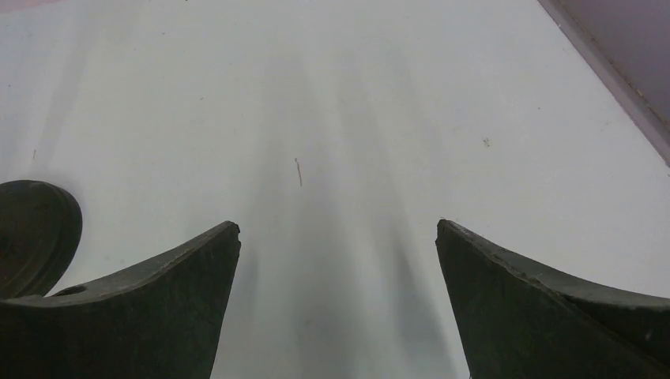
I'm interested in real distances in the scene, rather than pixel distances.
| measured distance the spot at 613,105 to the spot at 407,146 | 16 centimetres |
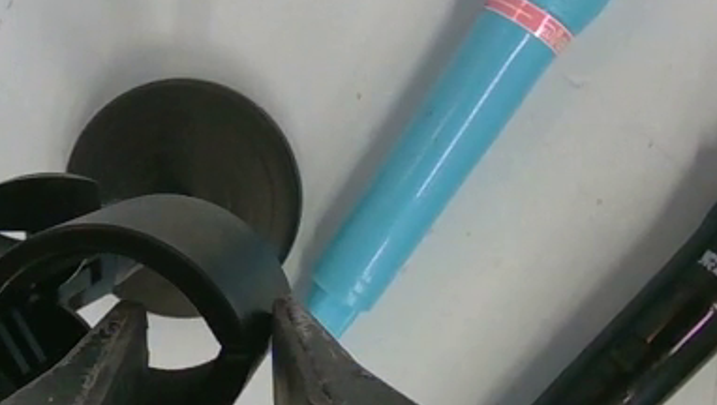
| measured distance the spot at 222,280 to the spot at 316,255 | 23 centimetres |
